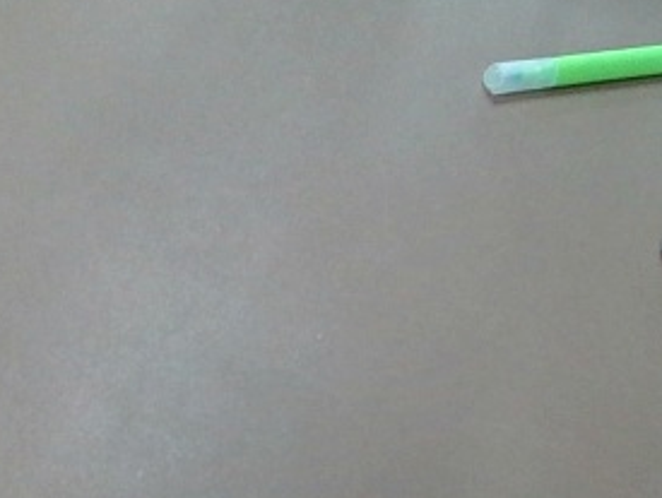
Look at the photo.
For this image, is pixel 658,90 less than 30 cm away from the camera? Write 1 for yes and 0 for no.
0

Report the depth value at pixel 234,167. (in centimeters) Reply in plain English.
The photo places pixel 234,167 at a depth of 42.9 cm.

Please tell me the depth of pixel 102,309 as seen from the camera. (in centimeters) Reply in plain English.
The photo places pixel 102,309 at a depth of 36.0 cm.

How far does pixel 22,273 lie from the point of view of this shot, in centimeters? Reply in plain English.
Pixel 22,273 has a depth from the camera of 36.0 cm.

